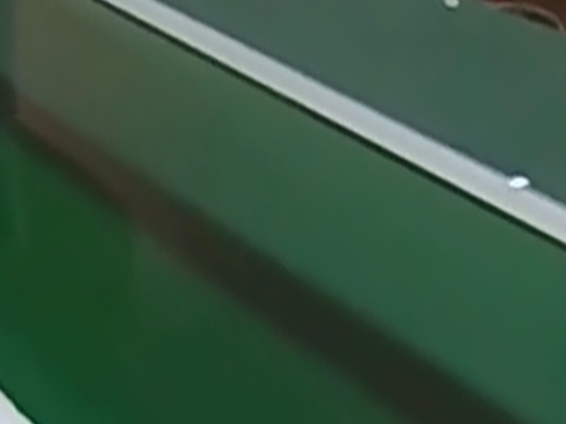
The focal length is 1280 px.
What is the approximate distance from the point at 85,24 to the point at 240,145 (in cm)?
26.4

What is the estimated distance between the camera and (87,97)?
140.3cm

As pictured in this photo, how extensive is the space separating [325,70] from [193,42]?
0.171 metres

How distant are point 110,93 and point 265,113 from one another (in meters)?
0.179

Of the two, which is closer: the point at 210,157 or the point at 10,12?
the point at 10,12

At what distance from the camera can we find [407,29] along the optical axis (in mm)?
1439

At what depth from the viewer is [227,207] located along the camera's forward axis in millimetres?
1568

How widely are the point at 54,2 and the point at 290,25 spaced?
0.304 meters

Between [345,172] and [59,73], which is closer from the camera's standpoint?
[59,73]

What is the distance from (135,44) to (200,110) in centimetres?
12.8

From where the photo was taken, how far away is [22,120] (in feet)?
4.629

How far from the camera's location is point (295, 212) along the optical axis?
1579 mm

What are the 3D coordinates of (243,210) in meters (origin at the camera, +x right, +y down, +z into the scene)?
(-0.048, -0.002, 1.575)

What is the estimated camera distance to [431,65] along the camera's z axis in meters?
1.428

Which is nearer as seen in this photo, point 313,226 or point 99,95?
point 99,95

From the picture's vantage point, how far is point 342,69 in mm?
1473

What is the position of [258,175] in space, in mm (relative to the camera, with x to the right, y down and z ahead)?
(-29, -44, 1536)

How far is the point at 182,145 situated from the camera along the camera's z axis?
1.487m

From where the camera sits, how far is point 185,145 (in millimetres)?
1487

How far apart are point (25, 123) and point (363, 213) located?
0.427 m

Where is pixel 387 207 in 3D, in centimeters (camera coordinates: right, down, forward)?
(12.5, -0.6, 155.1)
